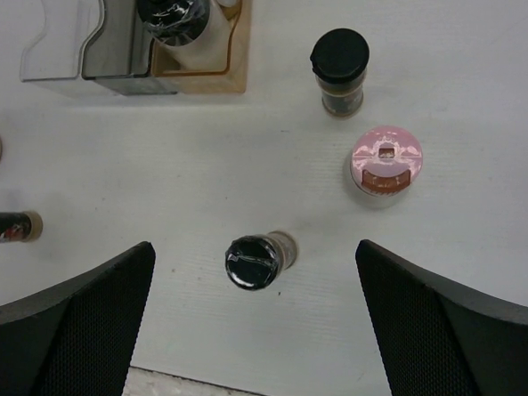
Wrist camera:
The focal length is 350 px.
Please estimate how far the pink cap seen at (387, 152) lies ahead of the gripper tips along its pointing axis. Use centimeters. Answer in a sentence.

In the gripper's forward direction, the gap from the tips to the pink cap seen at (387, 152) measures 9.3 centimeters.

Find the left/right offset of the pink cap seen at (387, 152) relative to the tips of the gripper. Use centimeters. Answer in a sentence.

The horizontal offset in the image from the tool tip to the pink cap seen at (387, 152) is 8.8 centimeters right.

